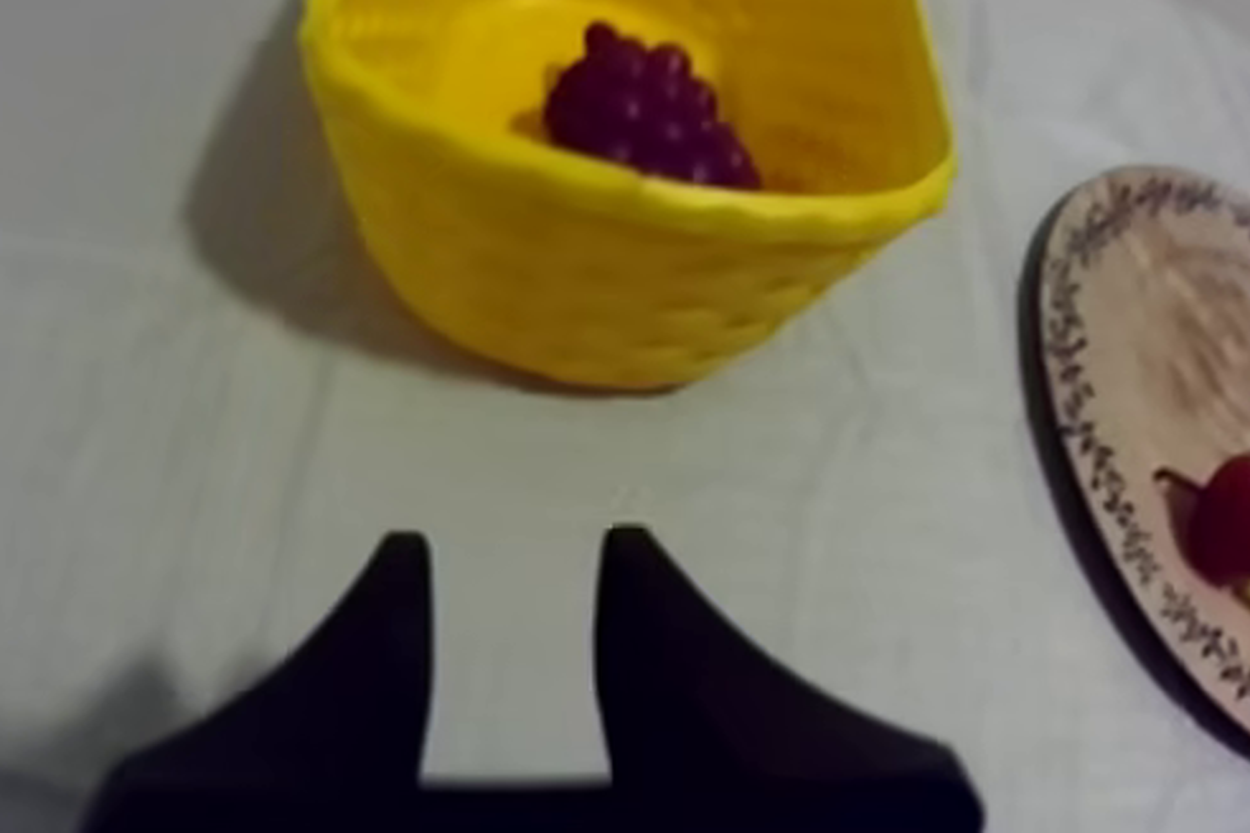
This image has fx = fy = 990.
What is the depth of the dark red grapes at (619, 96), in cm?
36.8
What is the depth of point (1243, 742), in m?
0.285
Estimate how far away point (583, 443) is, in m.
0.324
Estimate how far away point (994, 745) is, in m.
0.281
